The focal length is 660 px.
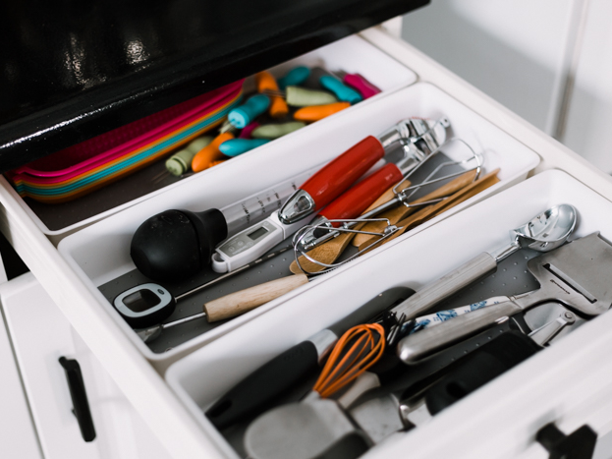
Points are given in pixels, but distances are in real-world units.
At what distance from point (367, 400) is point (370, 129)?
0.38 metres

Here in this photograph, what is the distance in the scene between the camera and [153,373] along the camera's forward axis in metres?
0.50

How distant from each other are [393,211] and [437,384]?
0.27 metres

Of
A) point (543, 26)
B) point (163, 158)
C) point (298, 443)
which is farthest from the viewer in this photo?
point (543, 26)

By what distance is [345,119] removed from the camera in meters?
0.79

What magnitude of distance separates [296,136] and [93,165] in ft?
0.75

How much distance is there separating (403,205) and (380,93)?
16cm

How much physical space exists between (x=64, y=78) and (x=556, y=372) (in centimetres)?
55

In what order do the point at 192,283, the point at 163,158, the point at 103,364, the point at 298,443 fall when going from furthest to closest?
the point at 163,158 → the point at 192,283 → the point at 103,364 → the point at 298,443

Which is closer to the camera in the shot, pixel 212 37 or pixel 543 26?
pixel 212 37

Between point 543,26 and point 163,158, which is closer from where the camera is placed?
point 163,158

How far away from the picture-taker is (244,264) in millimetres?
691

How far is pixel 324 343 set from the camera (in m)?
0.57

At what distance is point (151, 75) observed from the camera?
70 cm

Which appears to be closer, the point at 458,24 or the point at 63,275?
the point at 63,275

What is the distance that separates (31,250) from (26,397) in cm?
24

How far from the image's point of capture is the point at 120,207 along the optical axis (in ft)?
2.20

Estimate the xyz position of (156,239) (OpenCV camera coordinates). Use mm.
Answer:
(-145, 10, 637)

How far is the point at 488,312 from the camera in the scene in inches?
23.2

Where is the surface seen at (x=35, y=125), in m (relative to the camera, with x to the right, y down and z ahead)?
(-0.26, -0.10, 0.63)

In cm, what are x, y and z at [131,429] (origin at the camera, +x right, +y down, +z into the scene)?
(-21, 24, 80)

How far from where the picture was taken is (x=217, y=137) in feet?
2.67

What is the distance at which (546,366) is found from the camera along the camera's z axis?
485mm
